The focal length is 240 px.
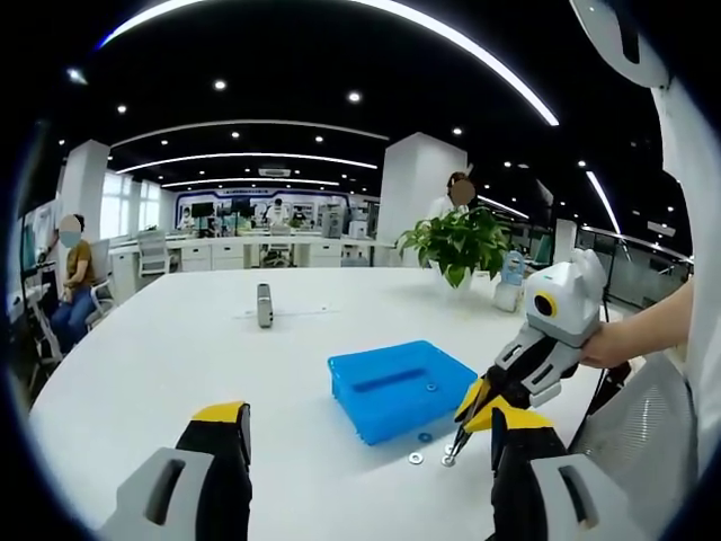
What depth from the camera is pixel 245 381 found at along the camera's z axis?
29.2cm

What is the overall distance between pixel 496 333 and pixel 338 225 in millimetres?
3075

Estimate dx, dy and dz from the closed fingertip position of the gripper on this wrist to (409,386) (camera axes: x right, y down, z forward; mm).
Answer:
(49, 81, 214)

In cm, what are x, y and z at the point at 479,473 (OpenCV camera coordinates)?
(11.1, 19.2, 17.8)

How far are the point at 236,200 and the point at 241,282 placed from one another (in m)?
4.995

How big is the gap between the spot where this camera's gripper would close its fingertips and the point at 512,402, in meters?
0.131

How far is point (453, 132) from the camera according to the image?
2.759 meters

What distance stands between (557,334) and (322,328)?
1.427 ft

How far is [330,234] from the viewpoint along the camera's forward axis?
3296 millimetres

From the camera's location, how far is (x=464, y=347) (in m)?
0.468

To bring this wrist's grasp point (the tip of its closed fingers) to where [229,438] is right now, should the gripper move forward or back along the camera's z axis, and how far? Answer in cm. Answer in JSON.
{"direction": "back", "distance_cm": 5.1}

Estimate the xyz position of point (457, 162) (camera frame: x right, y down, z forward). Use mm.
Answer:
(1205, -1852, 2910)

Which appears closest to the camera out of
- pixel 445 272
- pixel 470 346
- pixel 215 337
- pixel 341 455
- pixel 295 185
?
pixel 341 455

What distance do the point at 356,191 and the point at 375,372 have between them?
5.392 metres

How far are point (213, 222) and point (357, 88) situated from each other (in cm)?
406.9

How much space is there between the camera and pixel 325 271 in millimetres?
1065

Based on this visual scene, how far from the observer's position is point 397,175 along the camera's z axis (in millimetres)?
3180

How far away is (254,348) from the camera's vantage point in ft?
1.254

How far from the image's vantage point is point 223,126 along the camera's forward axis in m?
2.641

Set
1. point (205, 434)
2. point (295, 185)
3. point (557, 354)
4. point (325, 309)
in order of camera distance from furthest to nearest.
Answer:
point (295, 185), point (325, 309), point (557, 354), point (205, 434)

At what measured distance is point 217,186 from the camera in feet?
14.495

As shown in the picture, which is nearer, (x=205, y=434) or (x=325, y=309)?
(x=205, y=434)

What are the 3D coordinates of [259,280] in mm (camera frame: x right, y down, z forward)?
(-433, -44, 826)

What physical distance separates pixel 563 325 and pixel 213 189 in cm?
637.3

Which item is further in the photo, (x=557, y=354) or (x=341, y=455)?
(x=341, y=455)

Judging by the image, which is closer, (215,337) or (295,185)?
(215,337)

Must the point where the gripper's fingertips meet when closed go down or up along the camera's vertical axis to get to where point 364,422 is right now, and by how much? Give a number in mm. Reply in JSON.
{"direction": "down", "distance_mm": 69}
